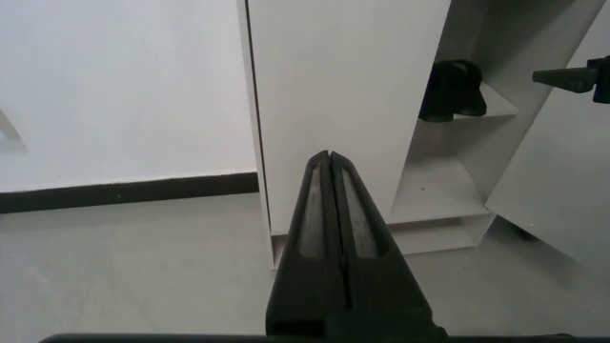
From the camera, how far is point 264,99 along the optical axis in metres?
0.36

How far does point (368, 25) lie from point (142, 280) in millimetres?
598

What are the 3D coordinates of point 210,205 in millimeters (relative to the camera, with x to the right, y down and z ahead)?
(-217, 71, 717)

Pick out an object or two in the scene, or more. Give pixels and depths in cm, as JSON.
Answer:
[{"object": "black slippers", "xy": [453, 90], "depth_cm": 51.5}]

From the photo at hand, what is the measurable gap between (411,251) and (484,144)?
0.856 feet

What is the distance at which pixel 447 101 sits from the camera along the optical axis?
1.633 ft

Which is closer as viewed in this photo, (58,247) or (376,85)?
(376,85)

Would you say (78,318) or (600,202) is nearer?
(600,202)

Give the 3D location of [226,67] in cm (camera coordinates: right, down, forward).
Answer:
(-14.2, -19.9, 56.8)

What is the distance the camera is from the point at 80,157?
0.64 metres

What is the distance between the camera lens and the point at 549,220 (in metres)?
0.48

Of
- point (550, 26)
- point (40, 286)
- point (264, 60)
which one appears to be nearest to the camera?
point (264, 60)

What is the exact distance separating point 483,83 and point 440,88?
4.83 inches

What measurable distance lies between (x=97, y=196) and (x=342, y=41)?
644 millimetres

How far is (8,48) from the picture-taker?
1.648 feet

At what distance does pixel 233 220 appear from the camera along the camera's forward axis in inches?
27.33

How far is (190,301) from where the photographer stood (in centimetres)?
57.4

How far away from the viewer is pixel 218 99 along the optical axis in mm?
604
